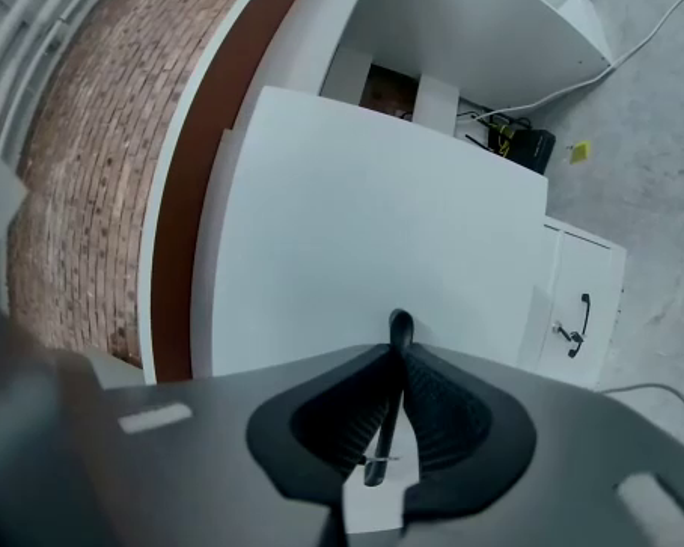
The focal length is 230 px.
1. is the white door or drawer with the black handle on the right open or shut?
looks shut
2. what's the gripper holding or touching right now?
The gripper's black fingers are closed around a thin, dark stick-like object with a rounded end.
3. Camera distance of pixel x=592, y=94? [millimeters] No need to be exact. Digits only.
249
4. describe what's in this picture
A wrist-camera view looks down on a plain white surface, with a brick area on the left, a grey concrete-like floor on the right, and some cables and a black device near the top.
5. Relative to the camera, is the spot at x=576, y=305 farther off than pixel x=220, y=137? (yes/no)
yes
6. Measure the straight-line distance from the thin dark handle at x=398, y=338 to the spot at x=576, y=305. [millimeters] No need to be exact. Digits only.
376
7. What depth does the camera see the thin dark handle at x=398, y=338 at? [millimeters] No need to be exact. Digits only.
108
